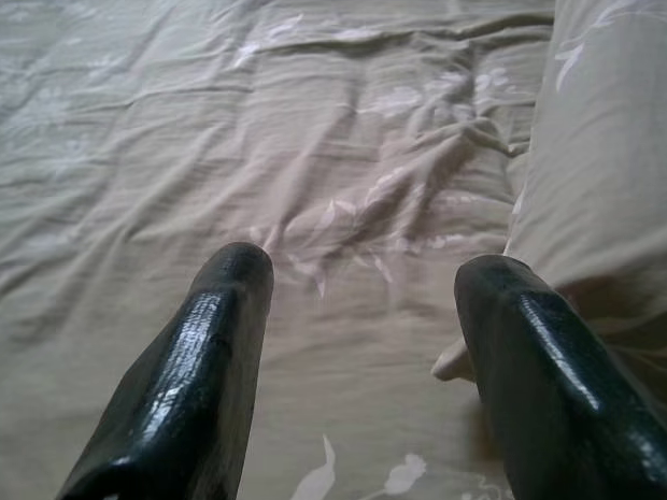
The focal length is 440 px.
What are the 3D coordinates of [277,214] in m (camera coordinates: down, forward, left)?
(-0.033, 0.403, 0.052)

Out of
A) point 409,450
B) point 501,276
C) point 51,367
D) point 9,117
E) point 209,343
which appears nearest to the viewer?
point 209,343

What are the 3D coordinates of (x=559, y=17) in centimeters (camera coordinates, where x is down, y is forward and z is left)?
(-27.4, 50.0, -26.7)

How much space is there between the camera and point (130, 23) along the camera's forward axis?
25.14 inches

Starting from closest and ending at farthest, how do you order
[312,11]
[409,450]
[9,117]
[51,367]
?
[409,450] → [51,367] → [9,117] → [312,11]

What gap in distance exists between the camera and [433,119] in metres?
0.476

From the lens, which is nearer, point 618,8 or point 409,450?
point 409,450

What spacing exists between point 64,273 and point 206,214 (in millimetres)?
131

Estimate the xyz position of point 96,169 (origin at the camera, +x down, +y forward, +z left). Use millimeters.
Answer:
(-85, 454, 250)

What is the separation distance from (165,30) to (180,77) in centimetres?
13.1

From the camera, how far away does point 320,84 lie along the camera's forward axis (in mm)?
531

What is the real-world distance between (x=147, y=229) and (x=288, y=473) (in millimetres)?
249

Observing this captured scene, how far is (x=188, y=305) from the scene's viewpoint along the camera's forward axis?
71 millimetres

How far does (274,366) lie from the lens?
32.0 cm

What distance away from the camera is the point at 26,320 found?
34.8 centimetres

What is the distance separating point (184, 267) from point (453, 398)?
0.791 feet

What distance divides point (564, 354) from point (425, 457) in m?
0.247

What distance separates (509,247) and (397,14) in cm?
43.1

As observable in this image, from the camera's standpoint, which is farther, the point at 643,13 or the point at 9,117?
the point at 9,117

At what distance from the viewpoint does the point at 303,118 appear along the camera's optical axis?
49.2cm

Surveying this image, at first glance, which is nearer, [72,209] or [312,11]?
[72,209]

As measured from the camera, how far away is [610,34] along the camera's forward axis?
39.8 centimetres

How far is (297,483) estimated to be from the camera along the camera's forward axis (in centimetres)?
27.2
